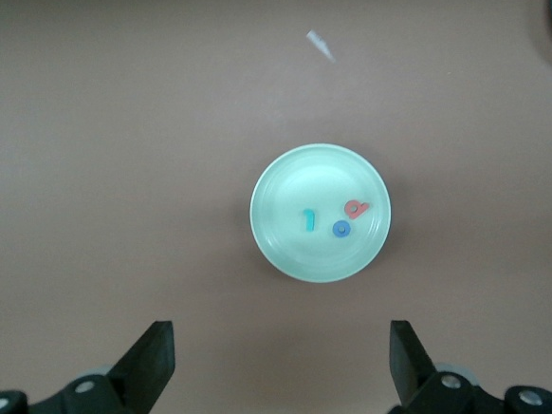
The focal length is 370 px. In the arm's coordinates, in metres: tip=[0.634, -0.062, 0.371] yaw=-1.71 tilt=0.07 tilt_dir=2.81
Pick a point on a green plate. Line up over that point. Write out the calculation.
Green plate: at (285, 243)
Spot straight below the gripper: (303, 192)
Error right in the picture: about -0.028 m
Error up in the picture: about -0.075 m
Picture right, in the arm's axes = (cos(yaw), sin(yaw)) = (cos(-1.71), sin(-1.71)) = (-0.139, -0.990)
Picture up, in the arm's axes = (-sin(yaw), cos(yaw)) = (0.990, -0.139)
Move = error right * picture right + error up * picture up = -0.028 * (-0.139, -0.990) + (-0.075) * (0.990, -0.139) = (-0.070, 0.038) m
New position = tip + move = (0.634, -0.062) + (-0.070, 0.038) = (0.564, -0.024) m
Length of the move = sqrt((-0.070)^2 + 0.038^2) = 0.080 m
Lined up before moving (within 0.02 m)? 0.080 >= 0.02, so no
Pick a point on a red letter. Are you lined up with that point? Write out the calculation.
Red letter: at (358, 209)
Spot straight below the gripper: (303, 192)
Error right in the picture: about 0.079 m
Error up in the picture: about -0.026 m
Picture right, in the arm's axes = (cos(yaw), sin(yaw)) = (cos(-1.71), sin(-1.71)) = (-0.139, -0.990)
Picture up, in the arm's axes = (-sin(yaw), cos(yaw)) = (0.990, -0.139)
Move = error right * picture right + error up * picture up = 0.079 * (-0.139, -0.990) + (-0.026) * (0.990, -0.139) = (-0.037, -0.075) m
New position = tip + move = (0.634, -0.062) + (-0.037, -0.075) = (0.597, -0.137) m
Length of the move = sqrt((-0.037)^2 + (-0.075)^2) = 0.084 m
Lined up (within 0.02 m)? 0.084 >= 0.02, so no
